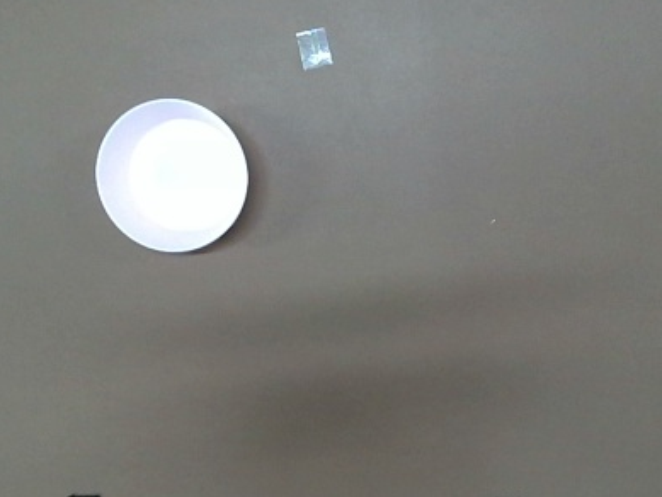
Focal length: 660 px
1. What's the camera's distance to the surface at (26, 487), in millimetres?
Around 604 millimetres
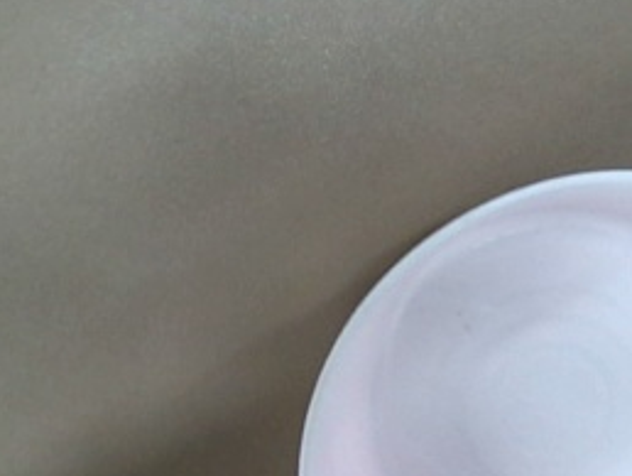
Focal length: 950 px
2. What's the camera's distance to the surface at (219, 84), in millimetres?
Around 204 millimetres
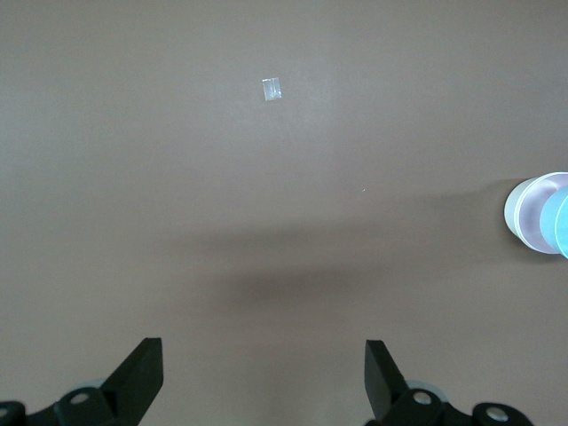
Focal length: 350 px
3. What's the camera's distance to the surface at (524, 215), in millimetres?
Around 478 millimetres
